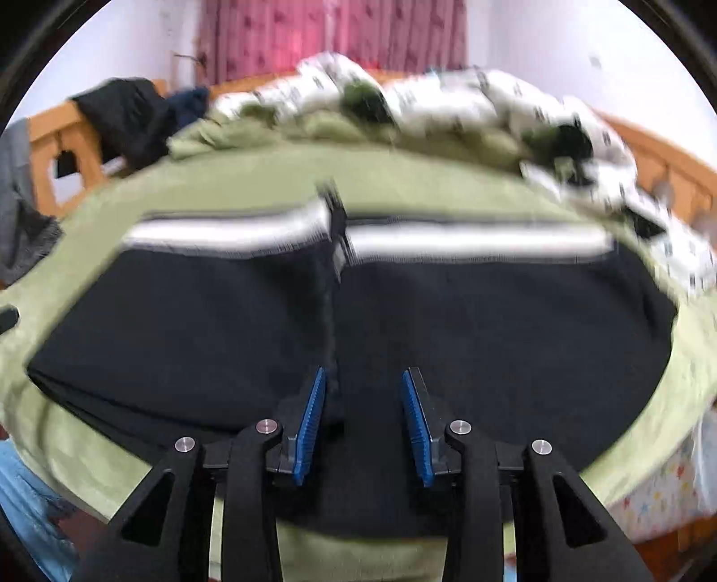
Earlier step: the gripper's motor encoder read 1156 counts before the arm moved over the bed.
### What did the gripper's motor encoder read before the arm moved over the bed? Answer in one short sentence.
The encoder read 1156 counts.

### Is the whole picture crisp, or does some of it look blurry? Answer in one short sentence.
Some of it looks blurry, including the fabric and the background.

### Looking at this photo, what's the depth of the surface at (258, 129)? (Unit: cm) Answer in JSON.
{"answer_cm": 67.2}

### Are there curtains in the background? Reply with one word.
Yes

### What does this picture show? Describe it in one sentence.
A black two-jawed gripper with blue pads is in front of a dark garment with a white stripe, spread on a bed with a light green sheet and a bunched-up white patterned cover at the back.

### The surface at (577, 150) — depth? (Unit: cm) Answer in JSON.
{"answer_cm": 46.1}

### What is the true 3D distance from the surface at (453, 134) to the crumpled white patterned quilt seen at (471, 103)? (Unit: cm) Answer in JSON.
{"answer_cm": 10.6}

### Looking at this photo, is the surface at (453, 134) farther from the camera than the crumpled white patterned quilt seen at (471, 103)? Answer in JSON.
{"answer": true}

